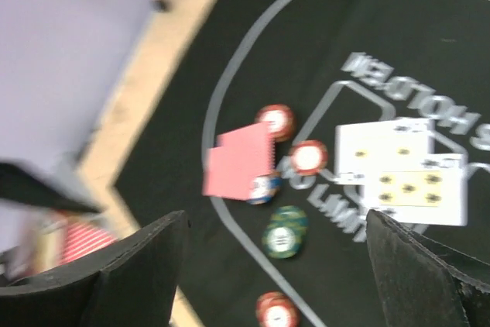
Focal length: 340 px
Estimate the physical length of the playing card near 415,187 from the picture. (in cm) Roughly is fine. roughly 9 centimetres
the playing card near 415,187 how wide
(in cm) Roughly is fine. roughly 6 centimetres
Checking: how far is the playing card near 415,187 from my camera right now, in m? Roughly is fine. roughly 0.31 metres
